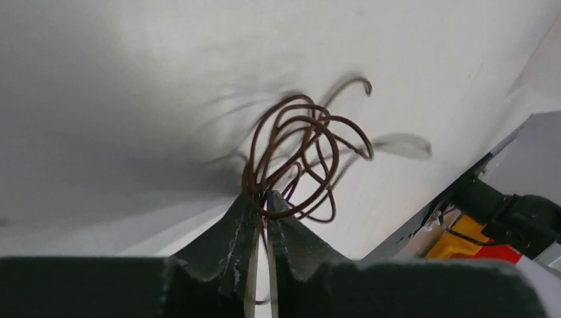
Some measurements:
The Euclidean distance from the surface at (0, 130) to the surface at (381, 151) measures twenty-one centimetres.
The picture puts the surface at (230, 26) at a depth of ten centimetres.
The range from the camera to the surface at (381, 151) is twenty-four centimetres.
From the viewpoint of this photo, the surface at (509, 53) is thirty-two centimetres away.
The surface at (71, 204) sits ten centimetres from the camera.
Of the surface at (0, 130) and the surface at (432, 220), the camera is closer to the surface at (0, 130).
